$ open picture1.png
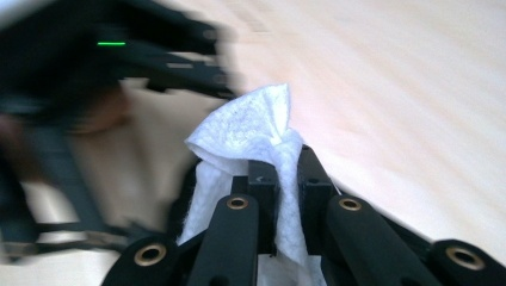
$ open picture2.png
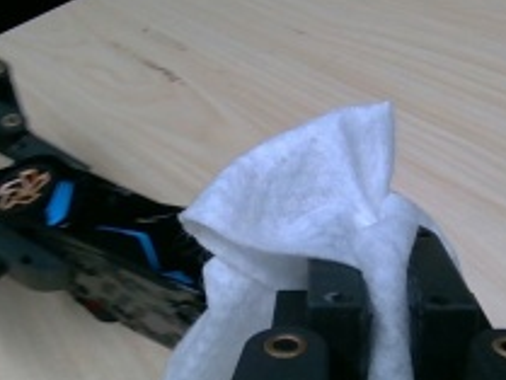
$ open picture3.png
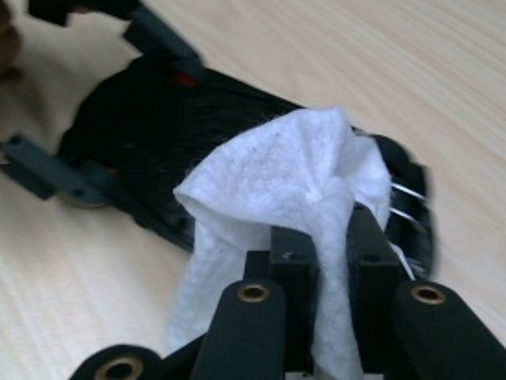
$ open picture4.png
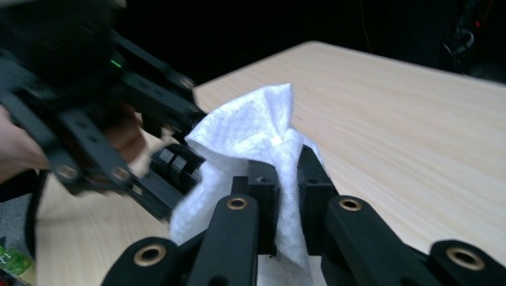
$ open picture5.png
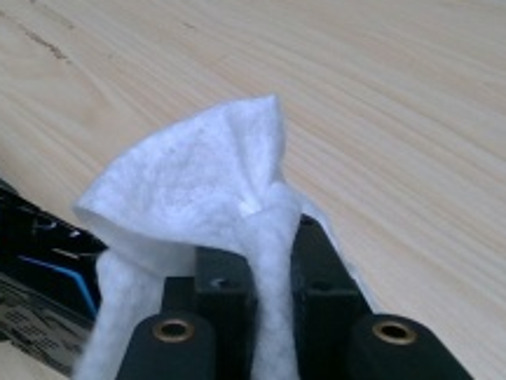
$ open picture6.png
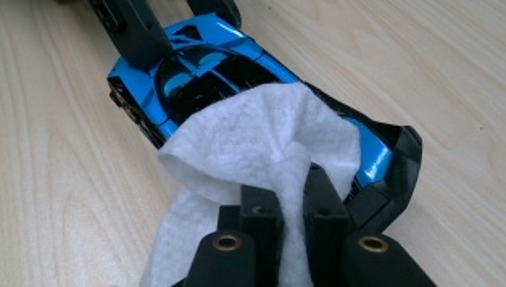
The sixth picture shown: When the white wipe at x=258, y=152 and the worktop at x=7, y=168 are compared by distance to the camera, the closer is the white wipe.
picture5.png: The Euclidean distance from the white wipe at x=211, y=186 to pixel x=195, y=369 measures 41 millimetres.
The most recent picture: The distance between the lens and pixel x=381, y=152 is 106 millimetres.
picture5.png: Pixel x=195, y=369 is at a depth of 61 millimetres.
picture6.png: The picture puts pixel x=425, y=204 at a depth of 148 millimetres.
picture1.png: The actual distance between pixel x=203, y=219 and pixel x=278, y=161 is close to 35 millimetres.
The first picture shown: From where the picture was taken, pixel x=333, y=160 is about 164 millimetres away.
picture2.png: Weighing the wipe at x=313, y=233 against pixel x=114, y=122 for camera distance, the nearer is the wipe at x=313, y=233.
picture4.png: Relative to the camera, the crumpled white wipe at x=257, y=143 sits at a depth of 92 millimetres.
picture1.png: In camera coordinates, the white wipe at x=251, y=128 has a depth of 90 millimetres.
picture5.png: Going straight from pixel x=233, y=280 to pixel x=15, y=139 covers 214 millimetres.
